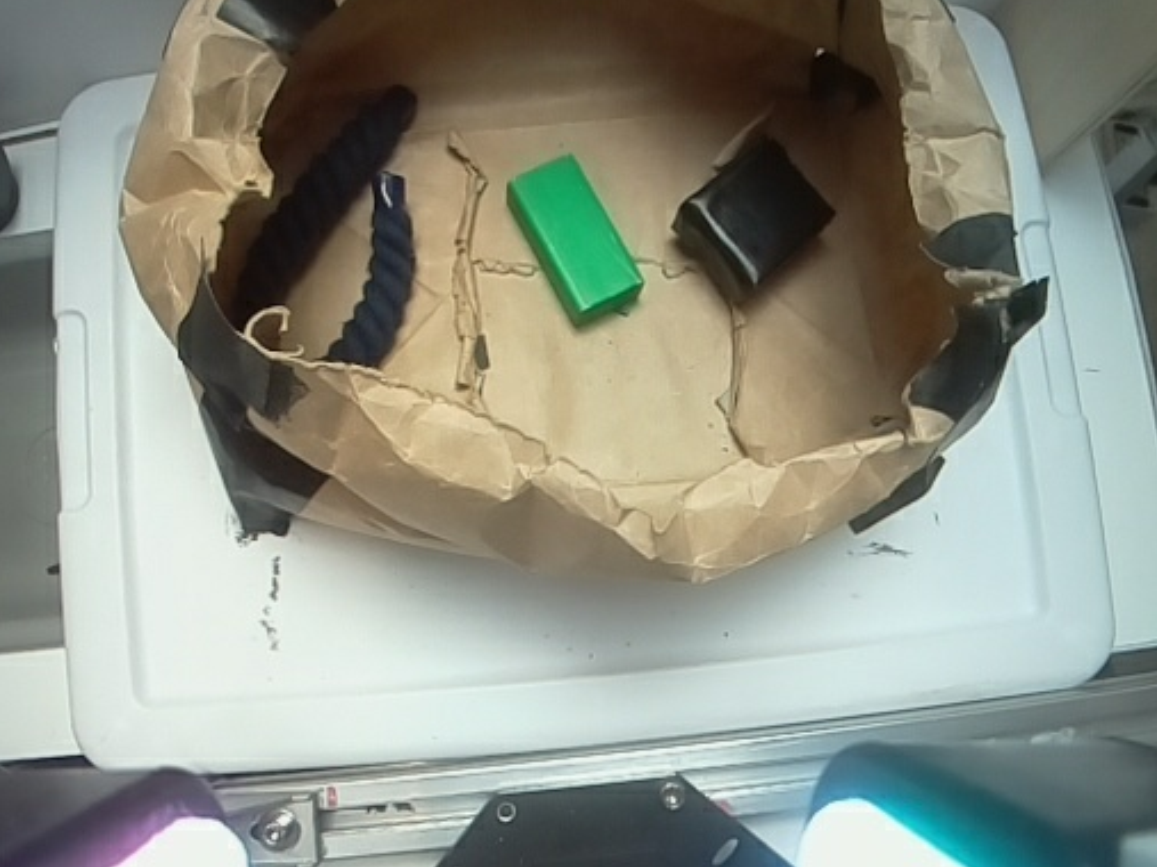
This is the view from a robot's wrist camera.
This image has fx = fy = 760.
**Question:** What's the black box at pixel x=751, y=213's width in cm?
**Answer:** 4.9 cm

